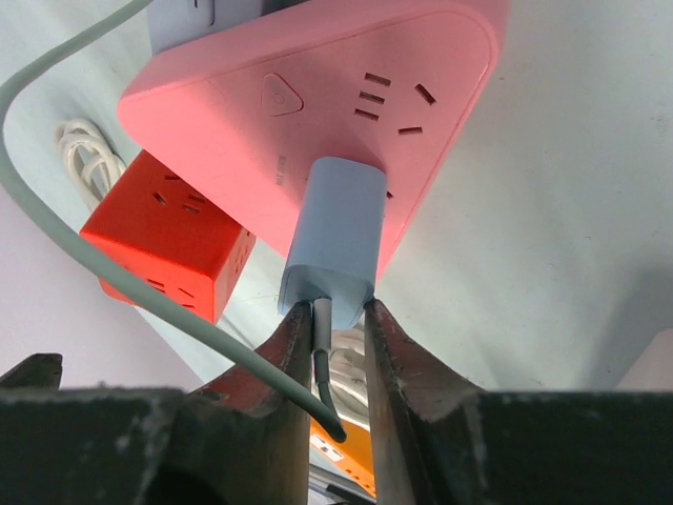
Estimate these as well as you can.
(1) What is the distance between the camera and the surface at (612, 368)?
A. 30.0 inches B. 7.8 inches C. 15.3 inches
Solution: B
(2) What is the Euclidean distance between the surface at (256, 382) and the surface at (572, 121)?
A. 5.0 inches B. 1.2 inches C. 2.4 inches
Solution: A
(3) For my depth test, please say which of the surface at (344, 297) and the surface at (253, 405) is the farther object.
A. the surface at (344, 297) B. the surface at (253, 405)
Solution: A
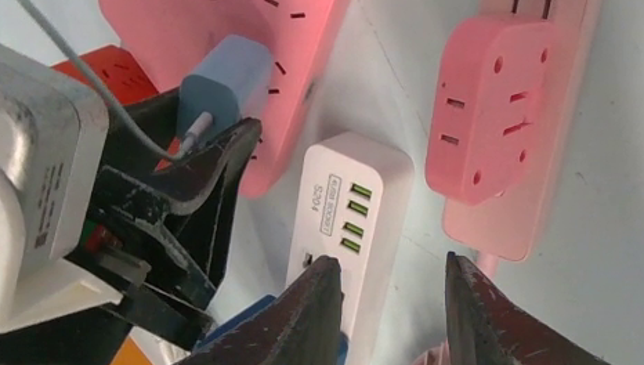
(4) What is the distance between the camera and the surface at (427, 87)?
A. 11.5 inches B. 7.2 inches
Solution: A
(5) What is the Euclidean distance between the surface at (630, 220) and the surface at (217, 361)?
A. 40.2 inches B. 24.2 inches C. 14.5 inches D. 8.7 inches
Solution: D
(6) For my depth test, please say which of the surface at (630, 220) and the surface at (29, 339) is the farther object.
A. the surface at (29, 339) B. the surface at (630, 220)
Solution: B
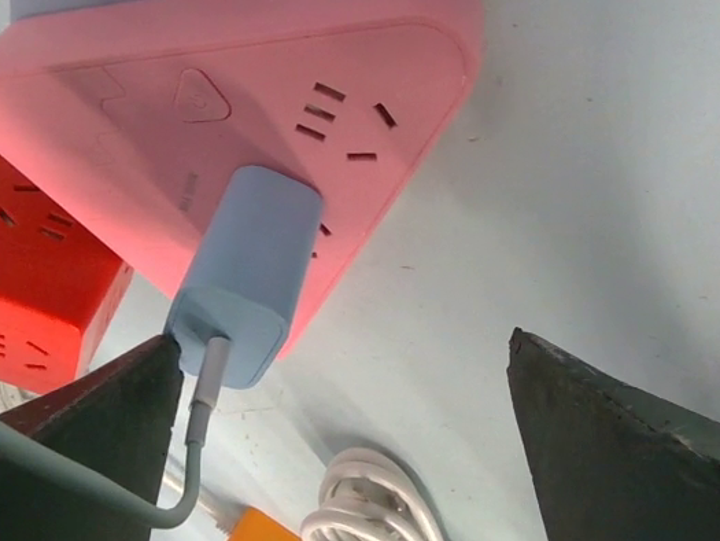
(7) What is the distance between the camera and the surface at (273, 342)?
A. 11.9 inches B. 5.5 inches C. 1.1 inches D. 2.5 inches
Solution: B
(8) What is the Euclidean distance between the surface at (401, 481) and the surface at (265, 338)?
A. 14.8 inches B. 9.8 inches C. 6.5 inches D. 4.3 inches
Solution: C
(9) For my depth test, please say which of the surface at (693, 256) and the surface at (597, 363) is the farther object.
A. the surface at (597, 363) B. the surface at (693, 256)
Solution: A
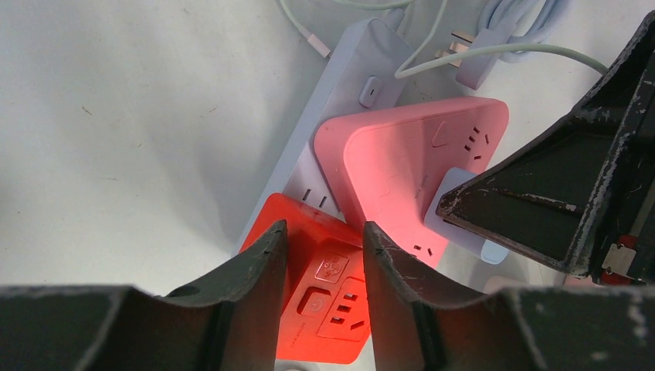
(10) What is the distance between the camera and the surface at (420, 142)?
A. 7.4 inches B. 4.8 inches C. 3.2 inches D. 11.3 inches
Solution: A
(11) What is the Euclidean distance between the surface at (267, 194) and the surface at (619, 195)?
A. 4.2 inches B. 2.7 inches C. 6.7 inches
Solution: C
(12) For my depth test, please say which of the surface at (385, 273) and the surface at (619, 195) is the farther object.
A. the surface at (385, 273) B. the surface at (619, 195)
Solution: B
